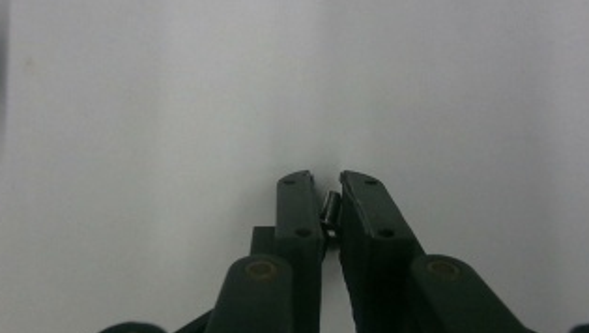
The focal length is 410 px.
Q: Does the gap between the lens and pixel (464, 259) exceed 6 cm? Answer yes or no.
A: yes
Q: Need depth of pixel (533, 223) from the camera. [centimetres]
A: Roughly 11.5 cm.
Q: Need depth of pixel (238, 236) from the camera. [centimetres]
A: Close to 11.3 cm.
